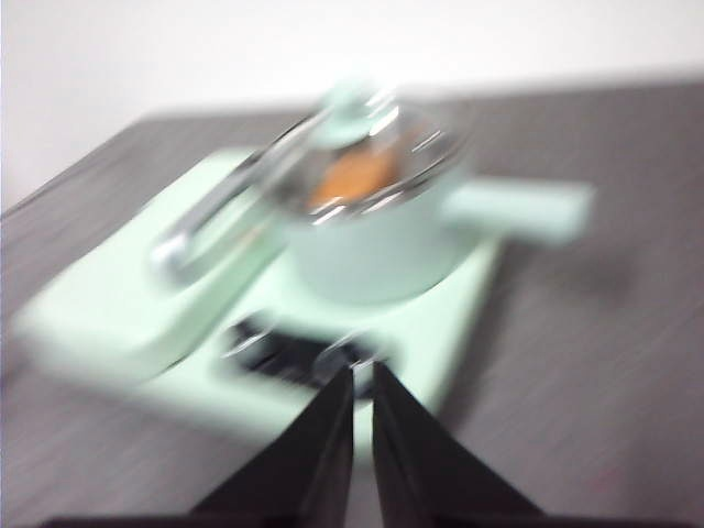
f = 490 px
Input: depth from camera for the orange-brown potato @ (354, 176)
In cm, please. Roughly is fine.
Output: 34
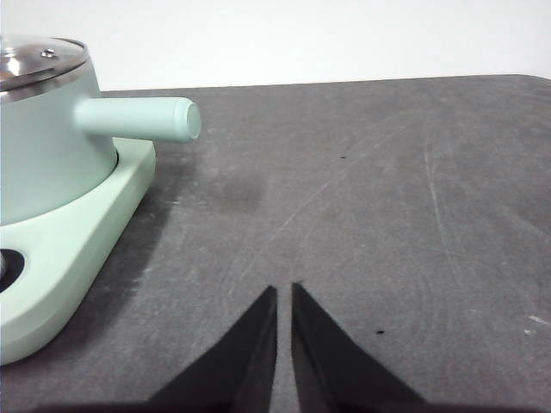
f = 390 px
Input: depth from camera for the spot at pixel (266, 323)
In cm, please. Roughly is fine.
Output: 9
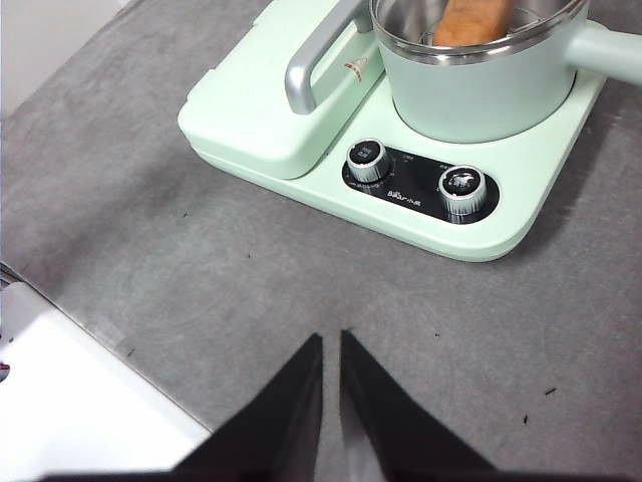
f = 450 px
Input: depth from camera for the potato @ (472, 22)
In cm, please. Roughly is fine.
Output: 32
